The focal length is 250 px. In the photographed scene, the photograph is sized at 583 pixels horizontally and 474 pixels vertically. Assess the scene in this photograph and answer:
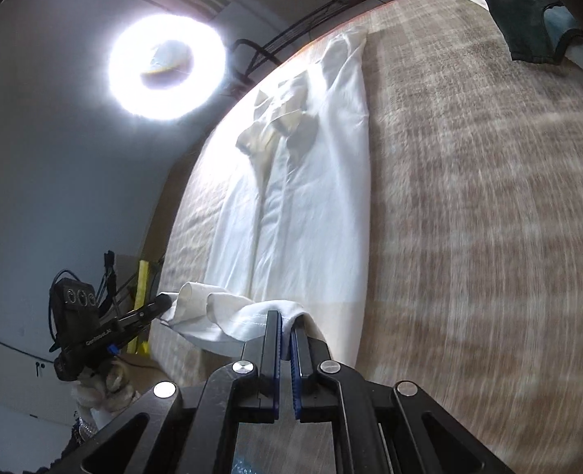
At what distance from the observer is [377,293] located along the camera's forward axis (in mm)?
141

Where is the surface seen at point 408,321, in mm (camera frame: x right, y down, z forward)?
(63, 44, 120)

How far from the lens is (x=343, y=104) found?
224 millimetres

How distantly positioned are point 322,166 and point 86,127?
2.757 meters

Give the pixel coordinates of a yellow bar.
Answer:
(141,294)

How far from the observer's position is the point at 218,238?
31.5cm

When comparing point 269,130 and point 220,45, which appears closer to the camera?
point 269,130

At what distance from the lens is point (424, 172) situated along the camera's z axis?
14.4cm

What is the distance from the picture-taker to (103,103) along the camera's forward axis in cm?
179.1

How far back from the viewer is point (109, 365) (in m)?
0.226

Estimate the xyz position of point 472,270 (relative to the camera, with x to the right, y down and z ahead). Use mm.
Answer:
(92, 15, 103)

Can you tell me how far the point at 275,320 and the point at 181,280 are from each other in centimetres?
33.8

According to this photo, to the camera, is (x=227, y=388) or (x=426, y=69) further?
(x=426, y=69)

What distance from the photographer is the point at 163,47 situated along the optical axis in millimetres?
410

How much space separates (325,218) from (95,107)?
2.862 metres

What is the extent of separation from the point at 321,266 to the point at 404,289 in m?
0.063

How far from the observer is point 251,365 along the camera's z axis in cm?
7.8

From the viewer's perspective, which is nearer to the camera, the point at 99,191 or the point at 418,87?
the point at 418,87

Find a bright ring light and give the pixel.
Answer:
(167,66)
